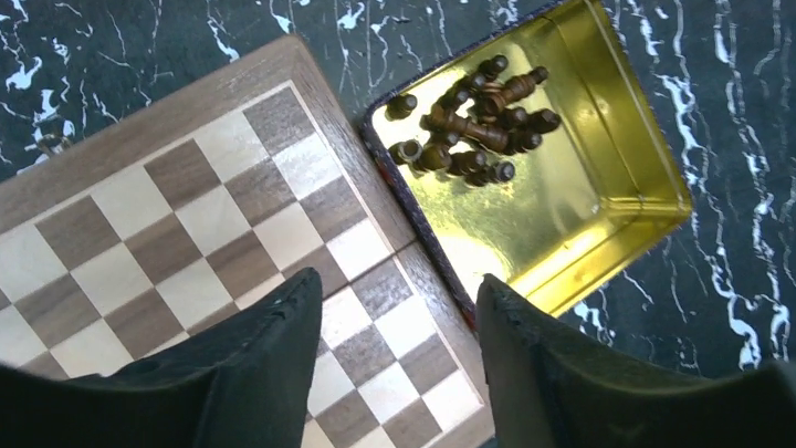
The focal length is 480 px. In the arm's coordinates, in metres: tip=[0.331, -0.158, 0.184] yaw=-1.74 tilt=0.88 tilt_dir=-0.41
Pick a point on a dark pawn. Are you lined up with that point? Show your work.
Dark pawn: pixel (405, 149)
Where the gripper would land if lowered straight down: (335, 245)
Offset right in the image ≈ 0.042 m
Offset up in the image ≈ 0.058 m
Image right, in the arm's axes = (cos(yaw), sin(yaw)) = (cos(-1.74), sin(-1.74)) = (-0.168, -0.986)
Image up, in the arm's axes = (-sin(yaw), cos(yaw)) = (0.986, -0.168)
Move = offset right × image right + offset up × image up = 0.042 × (-0.168, -0.986) + 0.058 × (0.986, -0.168) = (0.050, -0.051) m
Target = tip + move = (0.331, -0.158) + (0.050, -0.051) = (0.381, -0.209) m
Length of the move = √(0.050² + (-0.051)²) = 0.071 m
Lined up (within 0.02 m)? 0.071 ≥ 0.02, so no
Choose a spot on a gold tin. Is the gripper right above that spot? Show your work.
Gold tin: pixel (552, 230)
Where the gripper would land if lowered straight down: (335, 245)
Offset right in the image ≈ 0.161 m
Offset up in the image ≈ 0.006 m
Image right, in the arm's axes = (cos(yaw), sin(yaw)) = (cos(-1.74), sin(-1.74)) = (-0.168, -0.986)
Image up, in the arm's axes = (-sin(yaw), cos(yaw)) = (0.986, -0.168)
Move = offset right × image right + offset up × image up = 0.161 × (-0.168, -0.986) + 0.006 × (0.986, -0.168) = (-0.021, -0.160) m
Target = tip + move = (0.331, -0.158) + (-0.021, -0.160) = (0.310, -0.318) m
Length of the move = √((-0.021)² + (-0.160)²) = 0.161 m
Lined up (within 0.02 m)? 0.161 ≥ 0.02, so no
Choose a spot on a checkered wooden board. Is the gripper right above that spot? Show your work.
Checkered wooden board: pixel (160, 251)
Where the gripper would land if lowered straight down: (335, 245)
Offset right in the image ≈ -0.096 m
Offset up in the image ≈ -0.001 m
Image right, in the arm's axes = (cos(yaw), sin(yaw)) = (cos(-1.74), sin(-1.74)) = (-0.168, -0.986)
Image up, in the arm's axes = (-sin(yaw), cos(yaw)) = (0.986, -0.168)
Move = offset right × image right + offset up × image up = -0.096 × (-0.168, -0.986) + (-0.001) × (0.986, -0.168) = (0.015, 0.095) m
Target = tip + move = (0.331, -0.158) + (0.015, 0.095) = (0.346, -0.063) m
Length of the move = √(0.015² + 0.095²) = 0.096 m
Lined up (within 0.02 m)? 0.096 ≥ 0.02, so no
